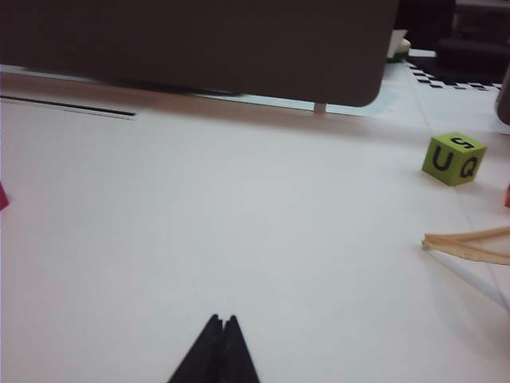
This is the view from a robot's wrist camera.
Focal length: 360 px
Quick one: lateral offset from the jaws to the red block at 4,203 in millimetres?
left by 281
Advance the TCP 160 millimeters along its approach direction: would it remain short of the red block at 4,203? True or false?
True
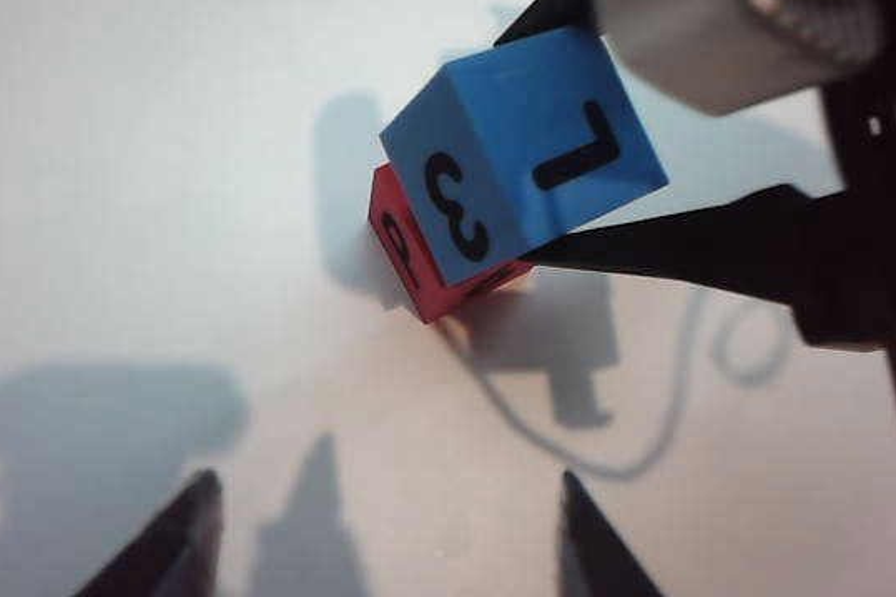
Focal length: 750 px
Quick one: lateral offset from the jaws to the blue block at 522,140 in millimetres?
right by 24
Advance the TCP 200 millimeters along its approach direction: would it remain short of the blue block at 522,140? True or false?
False
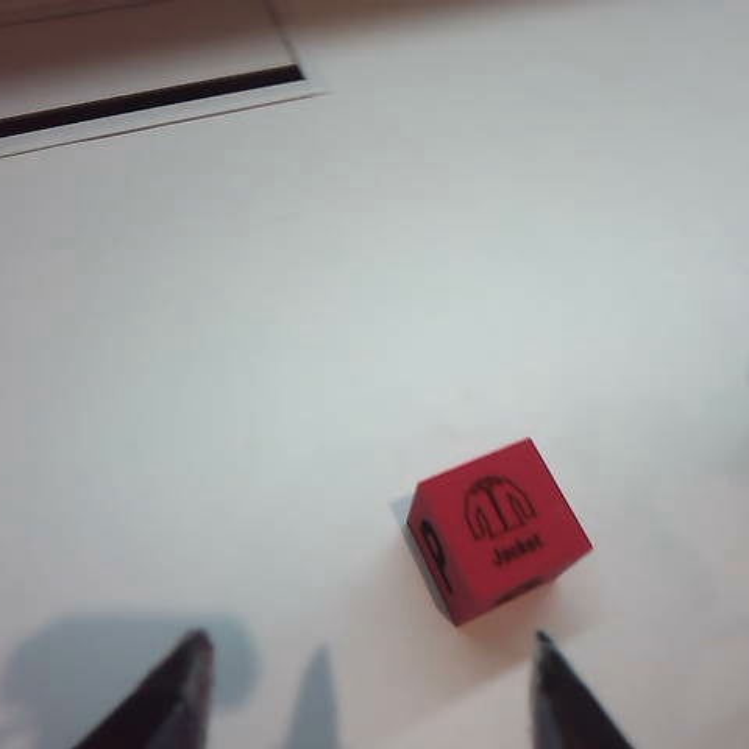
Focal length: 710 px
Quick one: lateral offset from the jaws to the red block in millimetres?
right by 30
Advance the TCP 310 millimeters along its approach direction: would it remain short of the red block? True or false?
False
